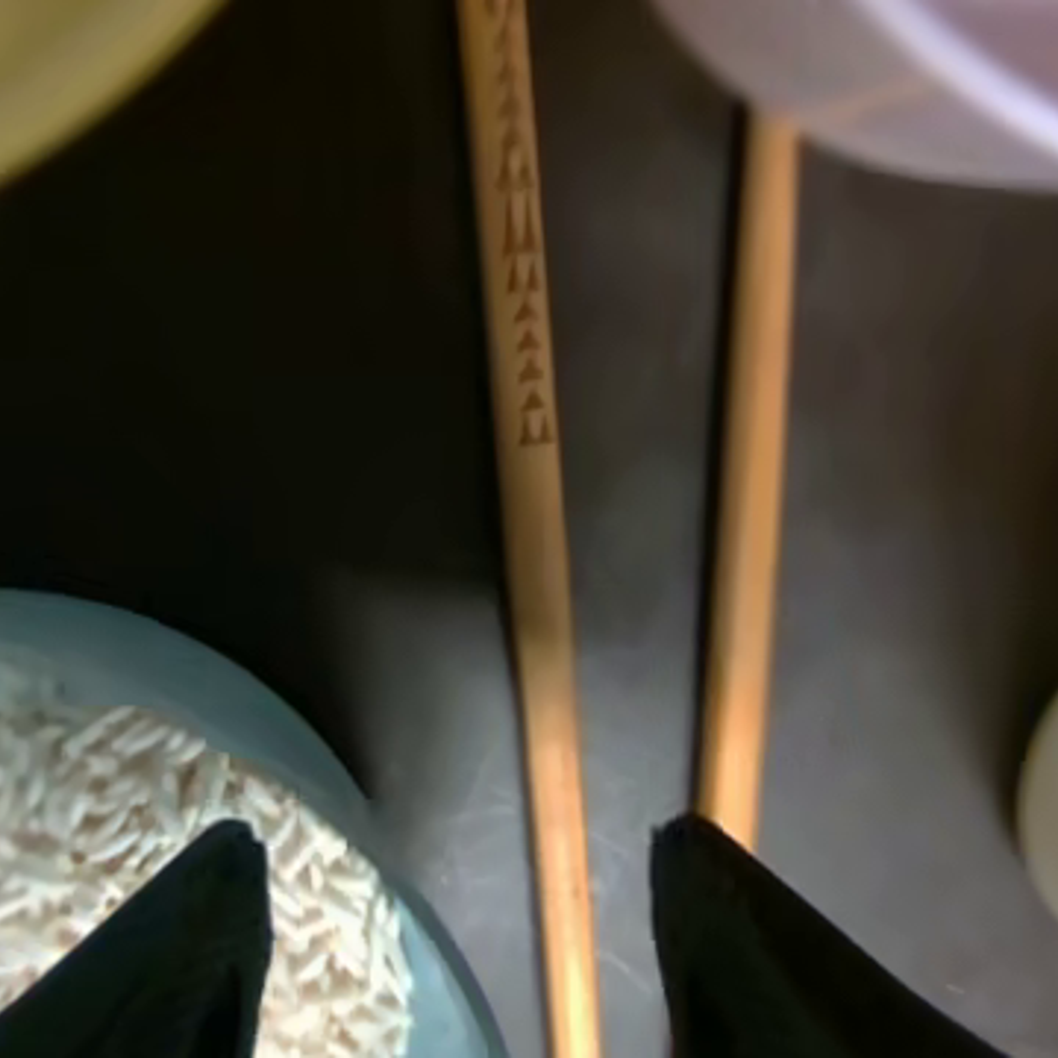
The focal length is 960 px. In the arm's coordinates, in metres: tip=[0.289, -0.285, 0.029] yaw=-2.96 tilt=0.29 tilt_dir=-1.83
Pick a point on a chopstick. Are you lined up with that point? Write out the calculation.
Chopstick: at (495, 57)
Where the gripper would land: (409, 732)
Gap right in the picture ~ 0.008 m
Gap up in the picture ~ 0.083 m
Picture right, in the arm's axes = (cos(yaw), sin(yaw)) = (cos(-2.96), sin(-2.96)) = (-0.984, -0.181)
Picture up, in the arm's axes = (-sin(yaw), cos(yaw)) = (0.181, -0.984)
Move = gap right * picture right + gap up * picture up = 0.008 * (-0.984, -0.181) + 0.083 * (0.181, -0.984) = (0.007, -0.083) m
Target = tip + move = (0.289, -0.285) + (0.007, -0.083) = (0.296, -0.368) m
Length of the move = sqrt(0.007**2 + (-0.083)**2) = 0.083 m
Lined up (within 0.02 m)? 0.083 >= 0.02, so no
